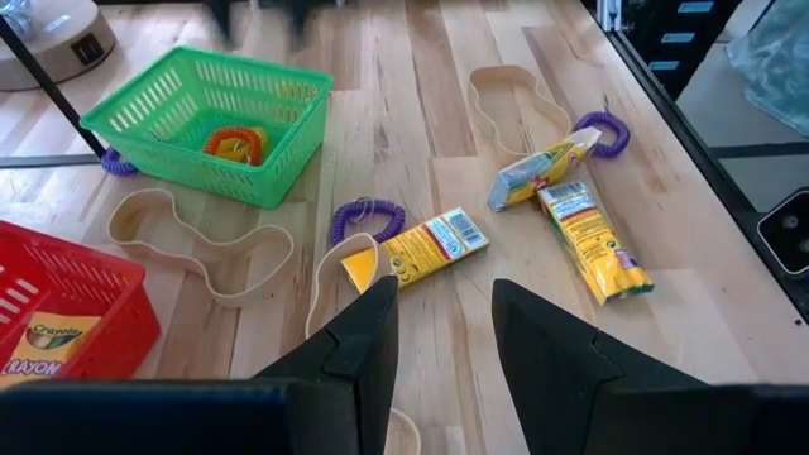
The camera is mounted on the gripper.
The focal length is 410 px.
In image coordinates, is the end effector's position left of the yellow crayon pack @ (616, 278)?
Yes
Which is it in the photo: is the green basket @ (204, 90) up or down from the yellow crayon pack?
Up
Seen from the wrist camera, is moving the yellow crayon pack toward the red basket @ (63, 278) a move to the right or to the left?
Left
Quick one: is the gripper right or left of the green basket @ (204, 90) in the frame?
Right
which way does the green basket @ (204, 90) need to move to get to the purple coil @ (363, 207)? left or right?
Right
